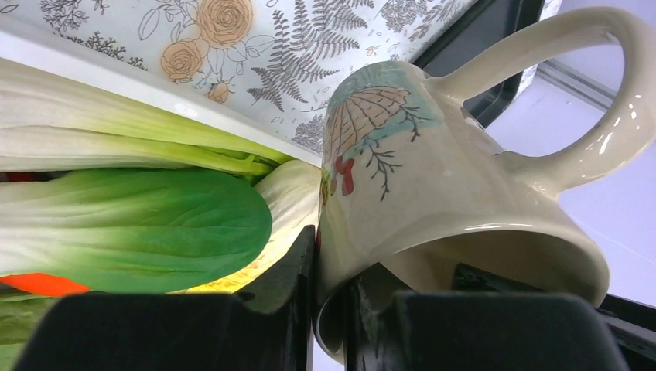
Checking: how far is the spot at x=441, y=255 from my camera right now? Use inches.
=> The camera is 5.8 in from the spot at x=441, y=255.
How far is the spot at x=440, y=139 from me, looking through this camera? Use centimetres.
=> It's roughly 10.4 cm from the lens.
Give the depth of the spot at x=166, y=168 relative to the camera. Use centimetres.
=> Roughly 23.3 cm.
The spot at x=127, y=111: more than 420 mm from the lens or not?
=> Nope.
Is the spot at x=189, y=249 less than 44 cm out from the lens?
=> Yep.
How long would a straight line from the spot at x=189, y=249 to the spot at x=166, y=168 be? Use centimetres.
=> Just about 6.0 cm.
